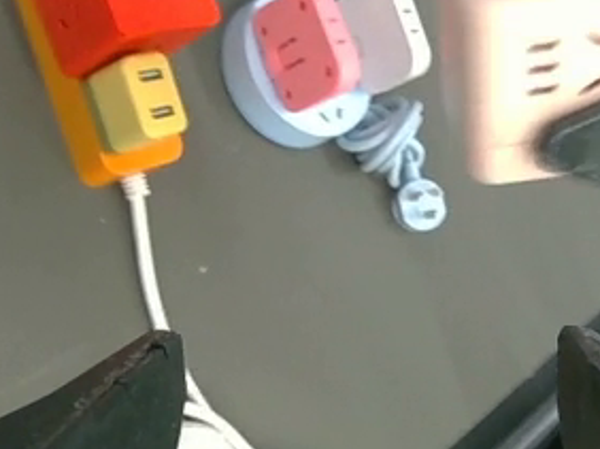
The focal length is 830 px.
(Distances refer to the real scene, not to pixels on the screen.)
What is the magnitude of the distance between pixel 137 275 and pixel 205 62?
0.461 ft

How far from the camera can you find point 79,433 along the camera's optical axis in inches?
3.92

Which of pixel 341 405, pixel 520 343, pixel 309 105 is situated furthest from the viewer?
pixel 520 343

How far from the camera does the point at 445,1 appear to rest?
0.238 metres

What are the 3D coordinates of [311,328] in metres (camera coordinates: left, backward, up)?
(-0.008, -0.529, -0.066)

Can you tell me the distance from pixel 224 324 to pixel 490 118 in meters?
0.291

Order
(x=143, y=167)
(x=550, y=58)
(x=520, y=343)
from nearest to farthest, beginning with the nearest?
(x=550, y=58) → (x=143, y=167) → (x=520, y=343)

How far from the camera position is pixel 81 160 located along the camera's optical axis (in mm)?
444

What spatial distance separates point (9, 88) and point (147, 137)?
0.090 metres

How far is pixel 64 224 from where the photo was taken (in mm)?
439

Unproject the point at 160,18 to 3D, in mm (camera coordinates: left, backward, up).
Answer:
(63, -387, 94)

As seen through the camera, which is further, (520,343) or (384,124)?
(520,343)

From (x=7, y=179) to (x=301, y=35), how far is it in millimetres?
177

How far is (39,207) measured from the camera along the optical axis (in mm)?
433

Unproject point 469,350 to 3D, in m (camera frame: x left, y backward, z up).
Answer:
(-0.128, -0.619, -0.095)

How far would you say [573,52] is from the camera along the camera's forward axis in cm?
21.8

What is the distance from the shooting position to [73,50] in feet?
1.322

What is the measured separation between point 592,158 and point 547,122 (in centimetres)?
1.6

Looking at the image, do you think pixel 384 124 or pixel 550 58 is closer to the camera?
pixel 550 58

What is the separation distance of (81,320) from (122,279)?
3.2 centimetres

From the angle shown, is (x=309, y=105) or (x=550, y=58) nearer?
(x=550, y=58)

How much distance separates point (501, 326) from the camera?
64.8 centimetres

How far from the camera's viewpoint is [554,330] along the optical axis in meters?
0.693
